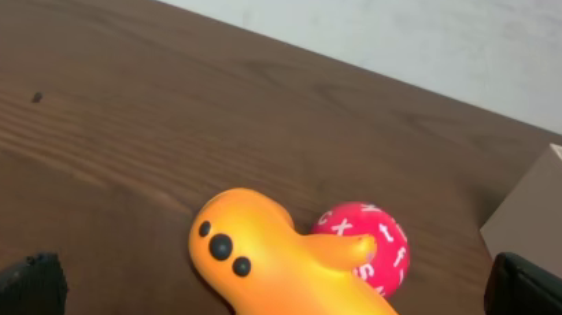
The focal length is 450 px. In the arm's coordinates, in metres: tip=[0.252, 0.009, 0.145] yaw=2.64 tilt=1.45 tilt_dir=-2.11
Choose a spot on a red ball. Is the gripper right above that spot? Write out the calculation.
Red ball: at (354, 219)
Where the gripper would land: below the image
Offset right in the image ≈ 0.089 m
Offset up in the image ≈ 0.135 m
Image right, in the arm's axes = (cos(yaw), sin(yaw)) = (cos(2.64), sin(2.64)) = (-0.877, 0.481)
Image up, in the arm's axes = (-sin(yaw), cos(yaw)) = (-0.481, -0.877)
Move = offset right × image right + offset up × image up = 0.089 × (-0.877, 0.481) + 0.135 × (-0.481, -0.877) = (-0.143, -0.076) m
New position = tip + move = (0.252, 0.009) + (-0.143, -0.076) = (0.109, -0.067) m
Length of the move = √((-0.143)² + (-0.076)²) = 0.162 m
Lined up (within 0.02 m)? 0.162 ≥ 0.02, so no
